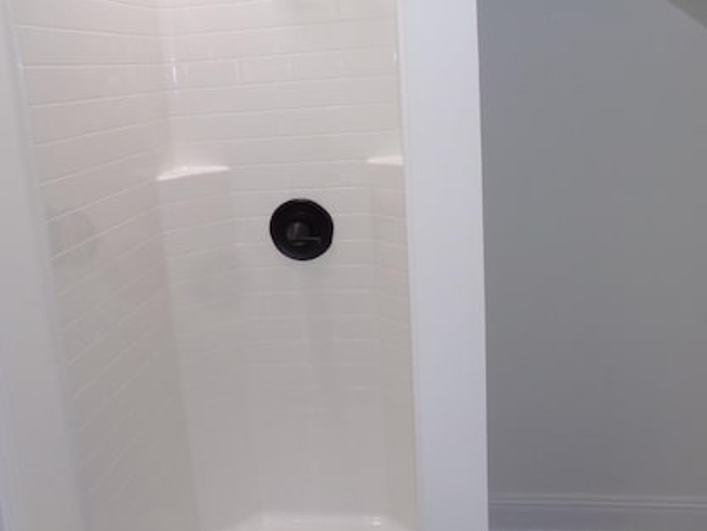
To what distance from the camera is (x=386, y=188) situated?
77.2 inches

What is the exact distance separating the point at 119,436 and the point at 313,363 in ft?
2.11

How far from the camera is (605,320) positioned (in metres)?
2.38

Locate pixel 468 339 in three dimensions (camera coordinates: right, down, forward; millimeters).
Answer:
(211, 135, 1335)

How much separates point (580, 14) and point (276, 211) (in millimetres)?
1106

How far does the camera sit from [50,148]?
1.45 m

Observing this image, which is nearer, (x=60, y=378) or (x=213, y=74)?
(x=60, y=378)

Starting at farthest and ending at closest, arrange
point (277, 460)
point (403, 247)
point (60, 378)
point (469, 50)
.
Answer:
point (277, 460)
point (403, 247)
point (60, 378)
point (469, 50)

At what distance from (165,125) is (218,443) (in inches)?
37.6

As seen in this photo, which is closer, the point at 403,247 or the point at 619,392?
the point at 403,247

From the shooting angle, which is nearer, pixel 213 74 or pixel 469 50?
pixel 469 50

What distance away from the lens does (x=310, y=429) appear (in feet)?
7.38

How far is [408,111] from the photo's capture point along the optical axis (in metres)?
1.27

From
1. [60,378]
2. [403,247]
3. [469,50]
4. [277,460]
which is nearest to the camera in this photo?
[469,50]

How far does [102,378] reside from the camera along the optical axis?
166cm

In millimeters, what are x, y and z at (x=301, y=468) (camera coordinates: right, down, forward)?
(-162, 633, 2286)

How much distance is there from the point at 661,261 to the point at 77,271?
175cm

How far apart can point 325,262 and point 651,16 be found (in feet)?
4.03

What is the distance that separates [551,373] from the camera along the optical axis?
245 centimetres

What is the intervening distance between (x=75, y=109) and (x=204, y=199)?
0.55 meters

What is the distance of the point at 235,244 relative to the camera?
2.13m

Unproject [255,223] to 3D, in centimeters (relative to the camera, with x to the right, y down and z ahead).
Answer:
(-29, -12, 212)

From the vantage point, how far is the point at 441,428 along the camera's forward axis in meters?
1.38
